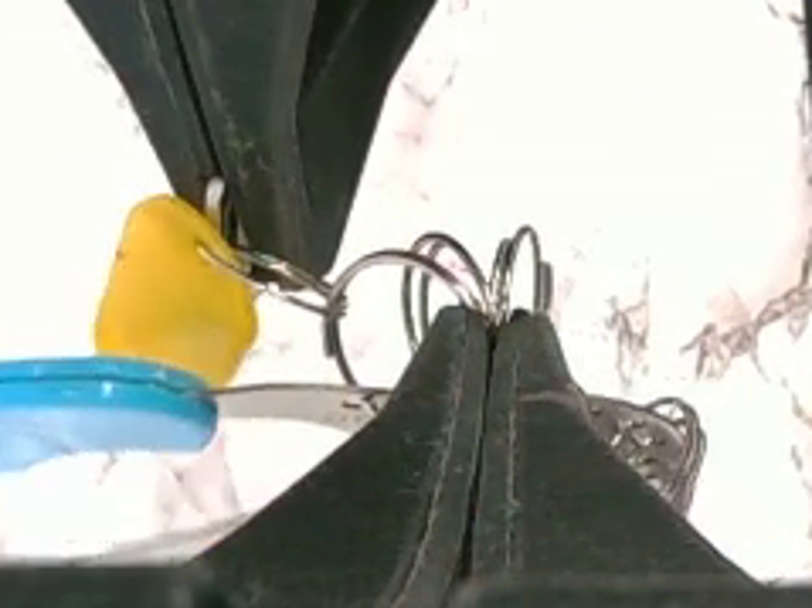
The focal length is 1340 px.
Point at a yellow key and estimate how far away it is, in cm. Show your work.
Location: (178, 304)
Opposite edges: (165, 360), (209, 217)
Size in pixels = √((209 − 165)² + (360 − 217)²) = 150 px
Physical size ≈ 1.8 cm
Depth = focal length × physical size / size in pixels = 1340 × 1.8 / 150 = 16.1 cm
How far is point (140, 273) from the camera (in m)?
0.159
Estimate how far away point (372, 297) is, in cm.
36.3
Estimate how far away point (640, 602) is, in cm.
3.4
